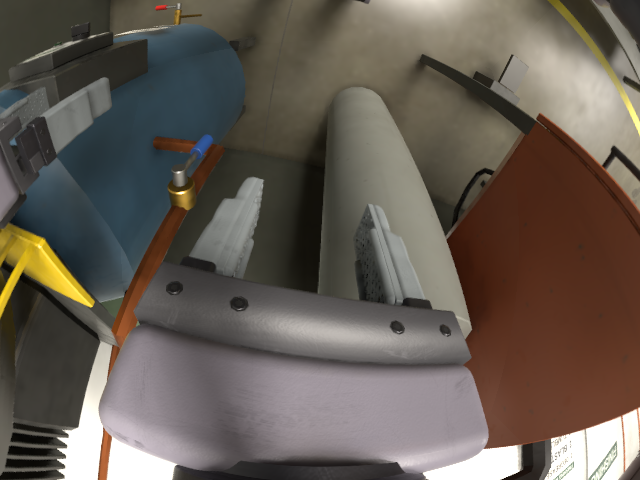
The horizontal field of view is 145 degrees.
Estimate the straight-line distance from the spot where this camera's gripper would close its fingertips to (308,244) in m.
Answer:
0.955

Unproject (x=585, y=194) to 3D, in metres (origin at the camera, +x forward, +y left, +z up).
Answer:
(0.253, -0.448, 0.077)

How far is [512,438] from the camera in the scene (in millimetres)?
266

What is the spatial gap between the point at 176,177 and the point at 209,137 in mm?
106

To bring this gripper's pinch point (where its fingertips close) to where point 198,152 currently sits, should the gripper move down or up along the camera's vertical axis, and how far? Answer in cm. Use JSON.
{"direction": "up", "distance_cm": 11.1}

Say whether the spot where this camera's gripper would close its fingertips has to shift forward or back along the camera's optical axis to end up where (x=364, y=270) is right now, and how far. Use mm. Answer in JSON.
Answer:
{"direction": "back", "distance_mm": 23}

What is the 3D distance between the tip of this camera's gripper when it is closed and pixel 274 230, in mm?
976

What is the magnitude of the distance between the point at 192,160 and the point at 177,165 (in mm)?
32

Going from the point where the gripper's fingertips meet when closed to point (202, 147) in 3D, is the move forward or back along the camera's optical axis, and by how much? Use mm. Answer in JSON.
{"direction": "forward", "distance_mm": 181}

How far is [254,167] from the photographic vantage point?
1.368 m

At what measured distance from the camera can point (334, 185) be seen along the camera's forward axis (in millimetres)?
650

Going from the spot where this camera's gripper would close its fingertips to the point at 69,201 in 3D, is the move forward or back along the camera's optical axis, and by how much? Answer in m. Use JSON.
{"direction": "forward", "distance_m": 0.084}

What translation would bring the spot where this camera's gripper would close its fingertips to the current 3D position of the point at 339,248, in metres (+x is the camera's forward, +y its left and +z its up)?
(0.344, -0.044, -0.034)

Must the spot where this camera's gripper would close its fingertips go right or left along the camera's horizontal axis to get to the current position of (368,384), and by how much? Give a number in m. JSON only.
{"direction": "right", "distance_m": 0.016}

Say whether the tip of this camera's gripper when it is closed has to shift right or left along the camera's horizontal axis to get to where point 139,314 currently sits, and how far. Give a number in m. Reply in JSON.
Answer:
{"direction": "left", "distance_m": 0.038}

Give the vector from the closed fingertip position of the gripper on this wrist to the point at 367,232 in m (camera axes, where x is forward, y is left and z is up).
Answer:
(-0.016, -0.031, -0.014)

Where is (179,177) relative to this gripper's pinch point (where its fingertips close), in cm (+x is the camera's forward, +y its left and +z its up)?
(13.4, 17.6, 6.3)

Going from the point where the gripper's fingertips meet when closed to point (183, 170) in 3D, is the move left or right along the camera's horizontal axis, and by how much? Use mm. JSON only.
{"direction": "left", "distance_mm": 170}

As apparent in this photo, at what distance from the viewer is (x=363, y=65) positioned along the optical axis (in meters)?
1.043
